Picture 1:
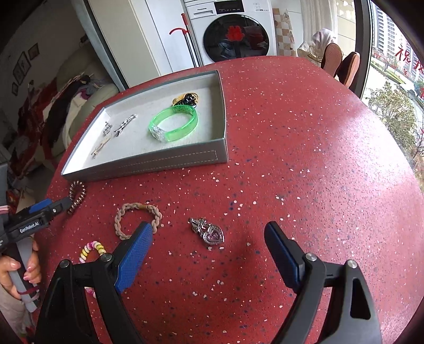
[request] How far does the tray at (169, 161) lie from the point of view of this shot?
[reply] About 178 mm.
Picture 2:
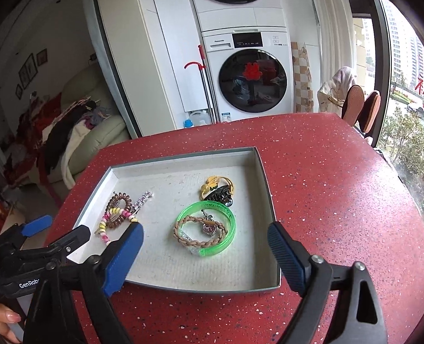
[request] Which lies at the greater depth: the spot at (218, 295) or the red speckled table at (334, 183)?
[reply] Looks like the red speckled table at (334, 183).
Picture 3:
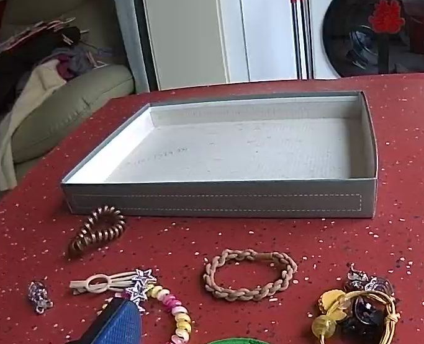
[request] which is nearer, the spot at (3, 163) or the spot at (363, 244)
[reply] Closer: the spot at (363, 244)
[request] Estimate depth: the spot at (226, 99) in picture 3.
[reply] Roughly 489 mm from the viewpoint.
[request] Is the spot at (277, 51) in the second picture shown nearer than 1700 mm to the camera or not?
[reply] yep
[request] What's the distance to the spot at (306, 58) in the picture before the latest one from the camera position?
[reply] Around 932 mm.
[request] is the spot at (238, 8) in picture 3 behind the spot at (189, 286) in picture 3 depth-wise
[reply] yep
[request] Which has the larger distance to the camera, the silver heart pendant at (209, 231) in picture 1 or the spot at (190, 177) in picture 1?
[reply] The spot at (190, 177) in picture 1.
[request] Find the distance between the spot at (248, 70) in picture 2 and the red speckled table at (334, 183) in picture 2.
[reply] roughly 1070 mm
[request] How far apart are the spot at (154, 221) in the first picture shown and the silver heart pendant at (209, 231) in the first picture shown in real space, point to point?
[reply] That's roughly 56 mm.
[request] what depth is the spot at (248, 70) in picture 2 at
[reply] 1017 mm, roughly.
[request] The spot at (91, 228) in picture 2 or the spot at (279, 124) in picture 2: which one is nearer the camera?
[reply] The spot at (91, 228) in picture 2 is nearer.
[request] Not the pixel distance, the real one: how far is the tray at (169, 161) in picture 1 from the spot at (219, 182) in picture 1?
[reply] 59 mm or so.
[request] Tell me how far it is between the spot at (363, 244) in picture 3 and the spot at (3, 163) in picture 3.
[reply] ~1187 mm
